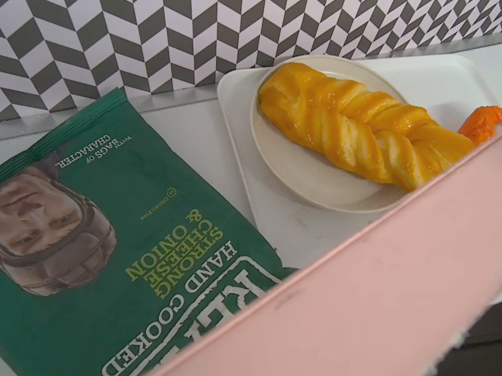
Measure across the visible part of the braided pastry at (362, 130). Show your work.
Physical span ~ 9.4 cm
Opposite edges: (345, 171), (380, 91)
Apparent span = sqrt((380 - 345)**2 + (171 - 91)**2) = 87 px
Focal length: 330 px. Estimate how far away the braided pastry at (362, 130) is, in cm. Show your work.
Distance = focal length * physical span / apparent span = 330 * 9.4 / 87 = 35.7 cm
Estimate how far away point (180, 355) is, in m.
0.063
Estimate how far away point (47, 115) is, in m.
0.338
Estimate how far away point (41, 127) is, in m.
0.333
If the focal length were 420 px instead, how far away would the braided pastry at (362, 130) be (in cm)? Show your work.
Distance = focal length * physical span / apparent span = 420 * 9.4 / 87 = 45.4 cm
